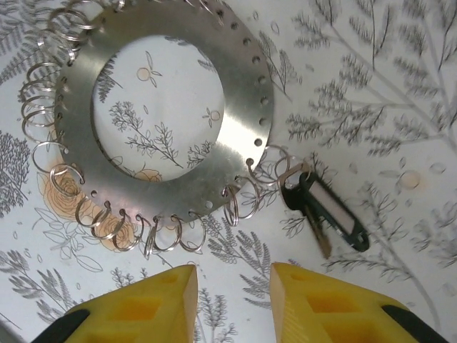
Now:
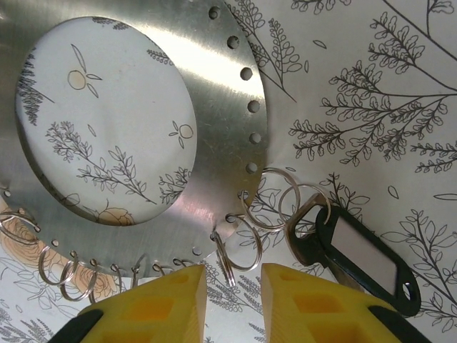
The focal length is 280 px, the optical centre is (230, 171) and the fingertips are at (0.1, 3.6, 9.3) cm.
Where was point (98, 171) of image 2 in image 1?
[143, 140]
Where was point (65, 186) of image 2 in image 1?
[113, 150]
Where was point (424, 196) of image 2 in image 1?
[373, 172]
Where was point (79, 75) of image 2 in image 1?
[146, 71]
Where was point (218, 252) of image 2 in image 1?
[225, 208]
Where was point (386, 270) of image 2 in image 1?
[347, 221]
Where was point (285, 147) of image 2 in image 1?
[282, 131]
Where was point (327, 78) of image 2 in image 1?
[313, 88]
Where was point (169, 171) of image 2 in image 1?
[197, 143]
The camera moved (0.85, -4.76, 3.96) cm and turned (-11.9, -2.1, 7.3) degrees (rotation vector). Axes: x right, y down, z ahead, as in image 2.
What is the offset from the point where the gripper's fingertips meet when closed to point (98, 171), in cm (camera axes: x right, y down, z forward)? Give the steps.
In image 1: (143, 140)
Lens distortion: small
Without the rotation = (143, 140) rotated by (11.9, 2.1, -7.3) degrees = (144, 91)
Disparity in y = 91 - 171 = -80 px
Pixels from centre = 91 - 171 = -80 px
Depth = (focal length × move down - pixels from centre × move ahead) / disparity = (280 × (-4.76) - (-80) × 3.96) / (-80) = (-1332.8 - (-316.8)) / (-80) = -1016 / (-80) = 12.7 cm
Right of the camera = (x - centre x) × depth / focal length = (98 - 230) × 12.7 / 280 = -6.0 cm
Down from the camera = (y - centre y) × depth / focal length = (171 - 171) × 12.7 / 280 = 0.0 cm
Offset = (right, down, depth) - fingertips = (-6.0, 0.0, 12.7) - (0.1, 3.6, 9.3) = (-6.1, -3.6, 3.4) cm
Would the fingertips close on that exact spot? no
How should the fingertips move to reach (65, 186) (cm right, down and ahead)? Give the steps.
In image 1: (113, 150)
Lens distortion: small
Without the rotation = (113, 150) rotated by (11.9, 2.1, -7.3) degrees = (116, 106)
Disparity in y = 106 - 186 = -80 px
Pixels from centre = 106 - 171 = -65 px
Depth = (focal length × move down - pixels from centre × move ahead) / disparity = (280 × (-4.76) - (-65) × 3.96) / (-80) = (-1332.8 - (-257.4)) / (-80) = -1075.4 / (-80) = 13.4 cm
Right of the camera = (x - centre x) × depth / focal length = (65 - 230) × 13.4 / 280 = -7.9 cm
Down from the camera = (y - centre y) × depth / focal length = (186 - 171) × 13.4 / 280 = 0.7 cm
Offset = (right, down, depth) - fingertips = (-7.9, 0.7, 13.4) - (0.1, 3.6, 9.3) = (-8.0, -2.9, 4.1) cm
Would the fingertips close on that exact spot? no
